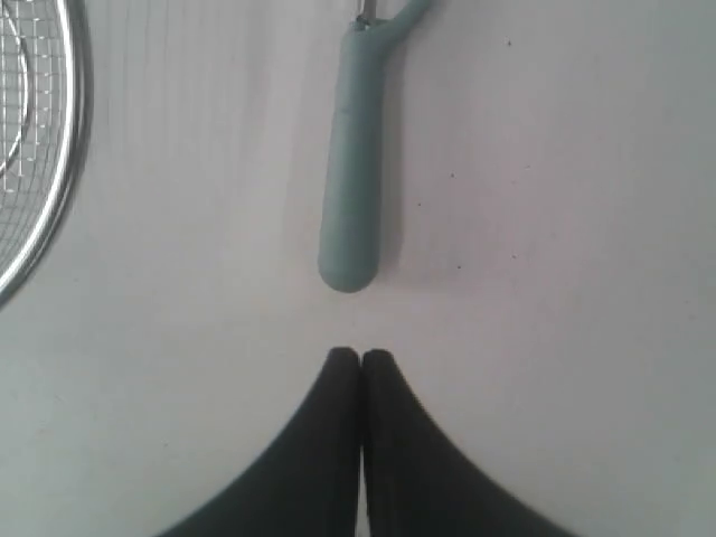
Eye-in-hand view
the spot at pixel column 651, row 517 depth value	0.257 m
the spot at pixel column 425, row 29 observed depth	0.216 m
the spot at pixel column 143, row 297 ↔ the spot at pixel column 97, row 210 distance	0.040 m
